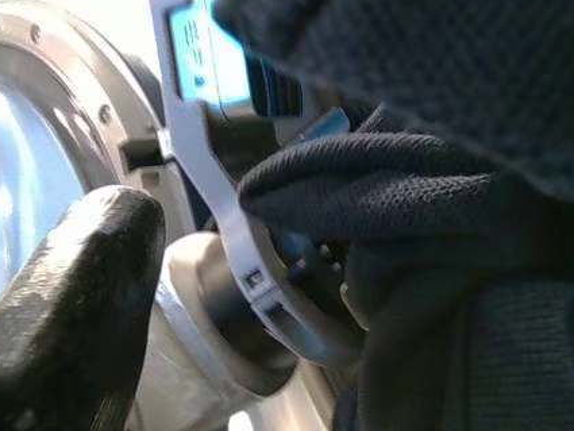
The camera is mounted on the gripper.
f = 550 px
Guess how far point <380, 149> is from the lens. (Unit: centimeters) 8.4 cm
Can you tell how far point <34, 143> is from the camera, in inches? 14.0 in
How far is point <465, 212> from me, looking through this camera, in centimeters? 7.3 cm
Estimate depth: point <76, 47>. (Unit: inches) 13.2 in
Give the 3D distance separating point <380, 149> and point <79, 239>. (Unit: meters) 0.045 m
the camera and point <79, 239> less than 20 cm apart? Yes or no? yes
